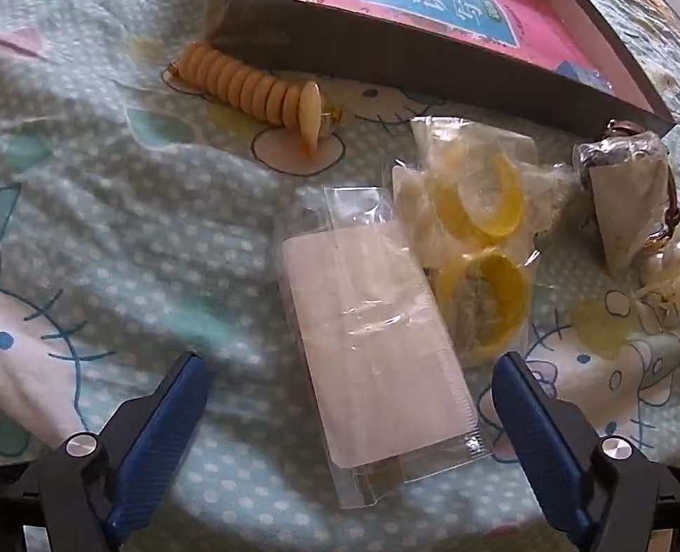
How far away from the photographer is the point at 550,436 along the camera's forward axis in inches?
3.04

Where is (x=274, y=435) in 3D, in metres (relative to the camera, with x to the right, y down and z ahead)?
(-0.018, 0.045, 0.114)

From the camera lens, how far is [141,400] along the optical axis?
0.086 m

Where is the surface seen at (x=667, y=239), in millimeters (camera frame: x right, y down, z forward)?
(177, -17, 183)

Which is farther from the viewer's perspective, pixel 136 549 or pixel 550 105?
pixel 550 105

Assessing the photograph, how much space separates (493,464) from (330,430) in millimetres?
60

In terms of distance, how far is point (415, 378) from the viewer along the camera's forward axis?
0.108 metres

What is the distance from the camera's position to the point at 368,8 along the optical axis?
21.5 cm

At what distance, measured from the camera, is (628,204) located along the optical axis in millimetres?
156

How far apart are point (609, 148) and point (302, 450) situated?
16.8 centimetres

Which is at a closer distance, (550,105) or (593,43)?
(550,105)

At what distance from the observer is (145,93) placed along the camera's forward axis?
0.480 ft

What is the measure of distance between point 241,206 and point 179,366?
0.058 metres

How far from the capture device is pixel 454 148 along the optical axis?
133 millimetres

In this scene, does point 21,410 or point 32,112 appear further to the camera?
point 32,112

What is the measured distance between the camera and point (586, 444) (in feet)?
0.238

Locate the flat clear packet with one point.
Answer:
(375, 351)

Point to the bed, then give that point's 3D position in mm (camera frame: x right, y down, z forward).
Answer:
(82,196), at (-83, -25, 120)

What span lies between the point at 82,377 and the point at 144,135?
0.083 metres
